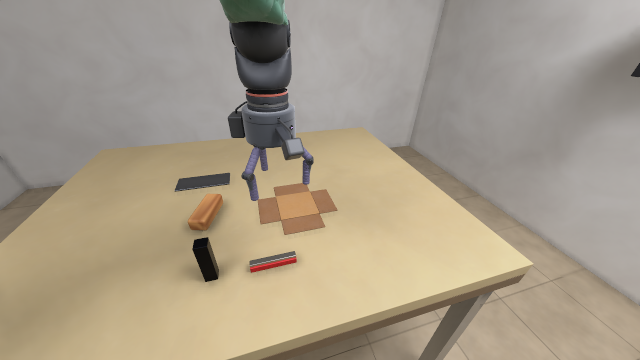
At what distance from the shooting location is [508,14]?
177.4 cm

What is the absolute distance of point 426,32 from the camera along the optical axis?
7.878 feet

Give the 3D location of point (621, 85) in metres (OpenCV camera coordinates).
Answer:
(1.662, -0.521, 1.289)

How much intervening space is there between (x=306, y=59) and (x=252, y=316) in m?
2.244

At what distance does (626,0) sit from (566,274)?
1.576 metres

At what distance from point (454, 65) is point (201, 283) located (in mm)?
2724

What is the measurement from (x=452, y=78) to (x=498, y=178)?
42.00 inches

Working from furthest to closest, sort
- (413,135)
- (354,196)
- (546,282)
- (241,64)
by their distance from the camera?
1. (413,135)
2. (546,282)
3. (354,196)
4. (241,64)

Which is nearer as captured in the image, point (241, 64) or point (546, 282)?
point (241, 64)

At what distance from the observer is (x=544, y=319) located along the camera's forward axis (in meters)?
1.259

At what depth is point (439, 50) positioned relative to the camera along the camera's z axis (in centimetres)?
243.2

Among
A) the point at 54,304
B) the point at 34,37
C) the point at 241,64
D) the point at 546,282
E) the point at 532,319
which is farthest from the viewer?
the point at 34,37

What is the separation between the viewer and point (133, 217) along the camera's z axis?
696 millimetres

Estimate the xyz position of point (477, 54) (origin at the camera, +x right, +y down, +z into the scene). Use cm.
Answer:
(137.9, -109.9, 204.8)

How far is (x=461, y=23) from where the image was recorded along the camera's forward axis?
215.4cm

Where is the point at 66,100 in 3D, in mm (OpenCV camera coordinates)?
(-2023, -634, 1866)

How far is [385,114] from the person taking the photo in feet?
9.098

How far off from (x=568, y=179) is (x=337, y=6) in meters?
2.199

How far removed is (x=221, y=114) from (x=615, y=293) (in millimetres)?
3132

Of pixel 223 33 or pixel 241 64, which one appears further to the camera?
pixel 223 33

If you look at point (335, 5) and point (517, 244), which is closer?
point (517, 244)

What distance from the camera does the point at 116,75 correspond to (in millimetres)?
1873

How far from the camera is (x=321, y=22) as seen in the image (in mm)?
2087
